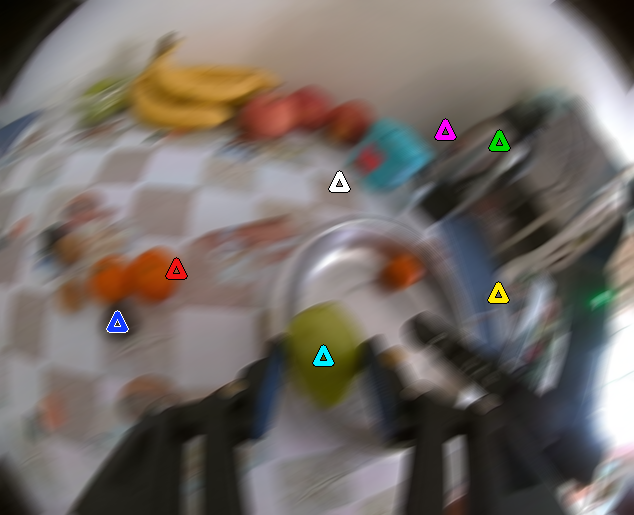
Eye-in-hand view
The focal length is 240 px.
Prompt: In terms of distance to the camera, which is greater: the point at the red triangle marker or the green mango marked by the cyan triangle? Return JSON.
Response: {"answer": "point at the red triangle marker"}

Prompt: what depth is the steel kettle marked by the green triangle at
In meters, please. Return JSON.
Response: {"answer_m": 0.293}

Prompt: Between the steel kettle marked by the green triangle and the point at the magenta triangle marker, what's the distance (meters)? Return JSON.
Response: {"answer_m": 0.168}

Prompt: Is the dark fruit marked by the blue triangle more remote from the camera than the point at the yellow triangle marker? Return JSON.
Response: {"answer": false}

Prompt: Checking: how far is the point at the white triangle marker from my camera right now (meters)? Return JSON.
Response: {"answer_m": 0.311}

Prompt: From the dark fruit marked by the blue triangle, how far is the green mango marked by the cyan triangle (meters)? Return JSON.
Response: {"answer_m": 0.144}

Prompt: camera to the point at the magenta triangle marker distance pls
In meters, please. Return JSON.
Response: {"answer_m": 0.426}

